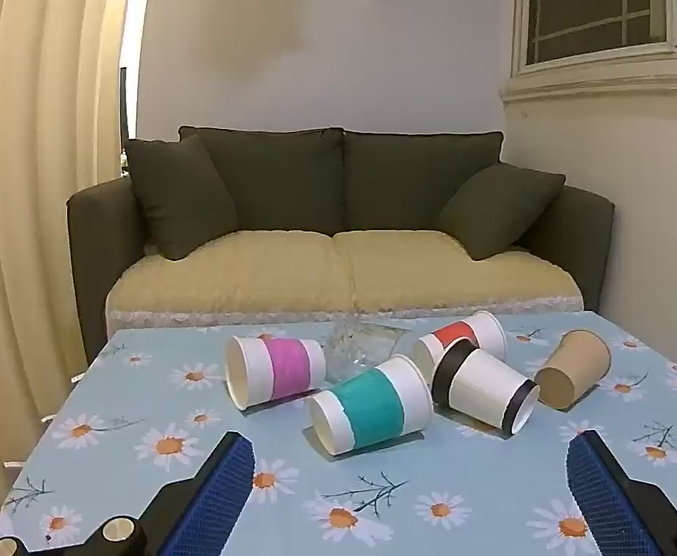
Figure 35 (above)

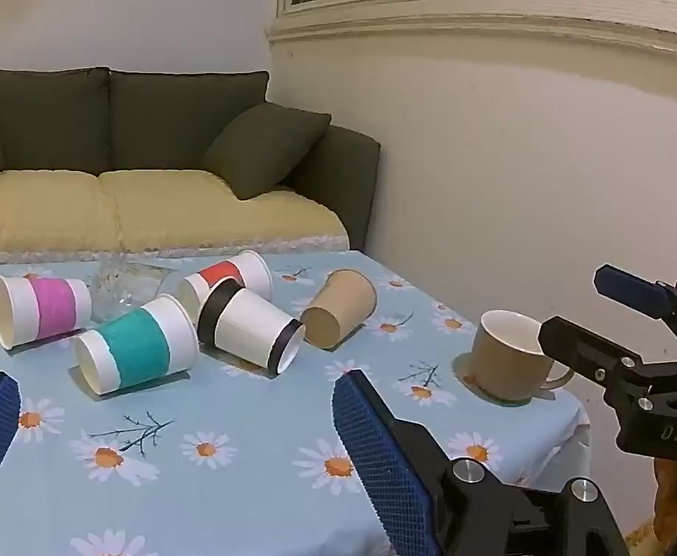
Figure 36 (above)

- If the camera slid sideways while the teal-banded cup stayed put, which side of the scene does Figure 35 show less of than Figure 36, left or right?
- right
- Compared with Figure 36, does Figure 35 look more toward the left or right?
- left
